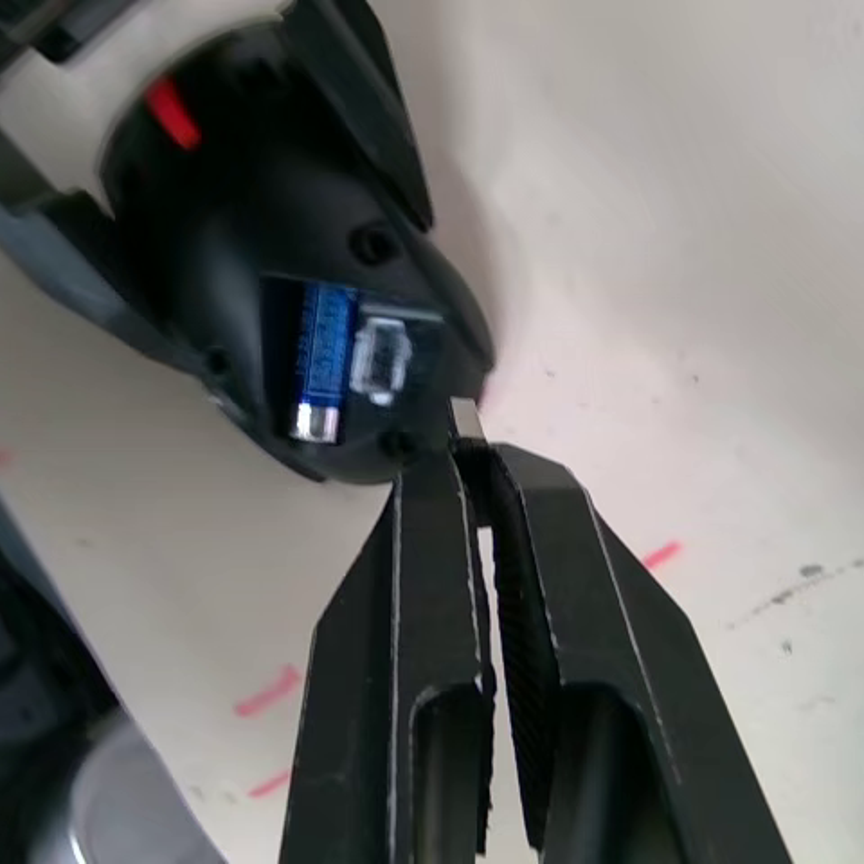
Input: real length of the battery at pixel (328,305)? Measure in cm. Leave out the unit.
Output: 3.5
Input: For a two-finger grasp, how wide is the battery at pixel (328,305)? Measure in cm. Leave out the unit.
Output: 1.1
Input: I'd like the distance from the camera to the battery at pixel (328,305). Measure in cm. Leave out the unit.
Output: 15.2
